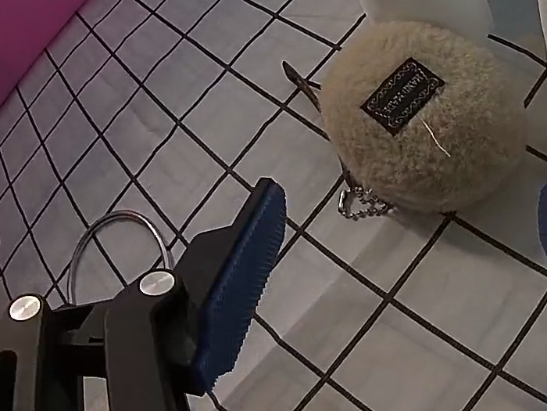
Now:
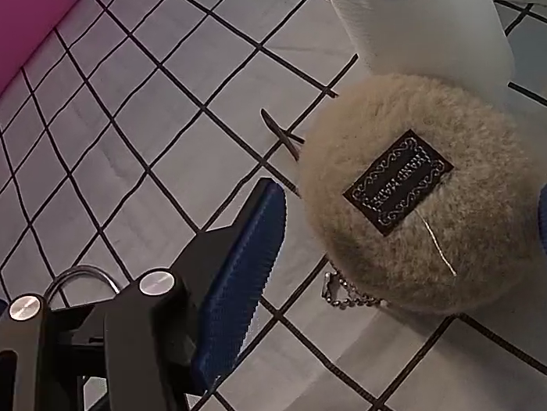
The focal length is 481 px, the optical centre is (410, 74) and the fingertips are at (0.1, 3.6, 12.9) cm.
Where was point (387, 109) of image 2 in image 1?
[392, 44]
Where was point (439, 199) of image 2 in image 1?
[435, 106]
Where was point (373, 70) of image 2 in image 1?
[379, 20]
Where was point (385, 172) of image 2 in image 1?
[392, 88]
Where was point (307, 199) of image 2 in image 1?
[329, 119]
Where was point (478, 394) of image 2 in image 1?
[475, 281]
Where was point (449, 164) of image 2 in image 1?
[442, 81]
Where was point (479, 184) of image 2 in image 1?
[465, 94]
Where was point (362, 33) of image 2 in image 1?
out of view
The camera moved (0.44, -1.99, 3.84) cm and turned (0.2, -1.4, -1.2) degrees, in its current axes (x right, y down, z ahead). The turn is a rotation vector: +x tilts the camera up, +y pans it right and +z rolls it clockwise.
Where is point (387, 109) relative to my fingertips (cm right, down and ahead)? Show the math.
Same point in image 1: (392, 44)
Lens distortion: small
Without the rotation = (392, 44) rotated by (-0.2, 1.4, 1.2) degrees = (404, 45)
Disparity in y = 45 - 109 = -64 px
Pixels from centre = 45 - 74 = -29 px
Depth = (focal length · move down - pixels from centre · move ahead) / disparity = (481 · (-1.99) - (-29) · 3.84) / (-64) = (-957.19 - (-111.36)) / (-64) = -845.83 / (-64) = 13.2 cm
Right of the camera = (x - centre x) · depth / focal length = (387 - 410) · 13.2 / 481 = -0.6 cm
Down from the camera = (y - centre y) · depth / focal length = (109 - 74) · 13.2 / 481 = 1.0 cm
From the fingertips = (right, down, depth) - fingertips = (-0.6, 1.0, 13.2) - (0.1, 3.6, 12.9) = (-0.7, -2.6, 0.3) cm
If I closed now, would that point be between the fingertips? no
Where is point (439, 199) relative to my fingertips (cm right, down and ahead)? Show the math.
Same point in image 1: (435, 106)
Lens distortion: small
Without the rotation = (435, 106) rotated by (-0.2, 1.4, 1.2) degrees = (446, 108)
Disparity in y = 108 - 199 = -91 px
Pixels from centre = 108 - 74 = 34 px
Depth = (focal length · move down - pixels from centre · move ahead) / disparity = (481 · (-1.99) - 34 · 3.84) / (-91) = (-957.19 - 130.56) / (-91) = -1087.75 / (-91) = 12.0 cm
Right of the camera = (x - centre x) · depth / focal length = (439 - 410) · 12.0 / 481 = 0.7 cm
Down from the camera = (y - centre y) · depth / focal length = (199 - 74) · 12.0 / 481 = 3.1 cm
From the fingertips = (right, down, depth) - fingertips = (0.7, 3.1, 12.0) - (0.1, 3.6, 12.9) = (0.6, -0.5, -0.9) cm
If I closed now, would that point be between the fingertips? yes
